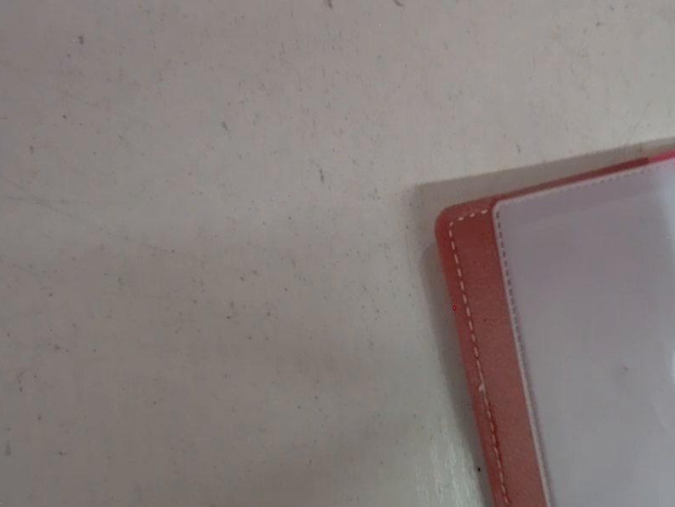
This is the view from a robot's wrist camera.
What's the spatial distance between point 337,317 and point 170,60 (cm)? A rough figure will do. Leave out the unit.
7
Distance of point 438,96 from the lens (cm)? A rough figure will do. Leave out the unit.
14
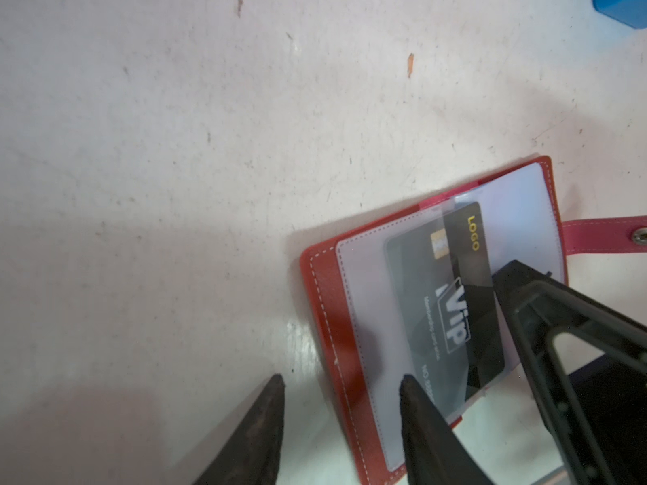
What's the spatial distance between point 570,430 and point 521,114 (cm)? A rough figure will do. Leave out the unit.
14
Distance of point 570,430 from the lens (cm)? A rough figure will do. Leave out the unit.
8
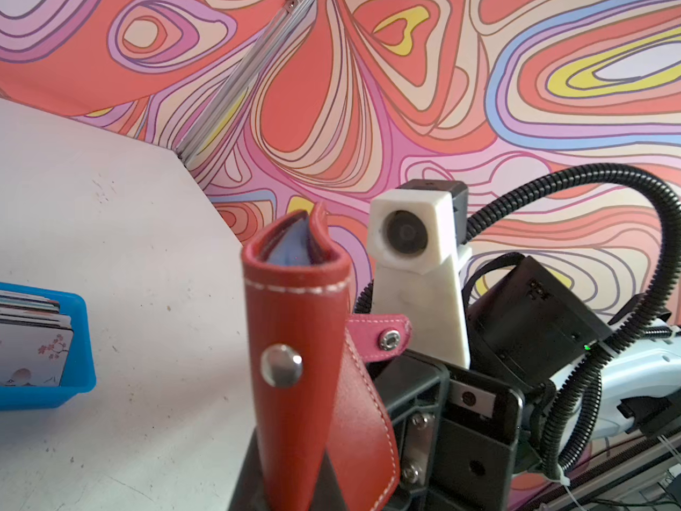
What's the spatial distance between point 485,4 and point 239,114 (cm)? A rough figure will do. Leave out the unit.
55
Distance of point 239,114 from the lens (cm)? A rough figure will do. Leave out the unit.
85
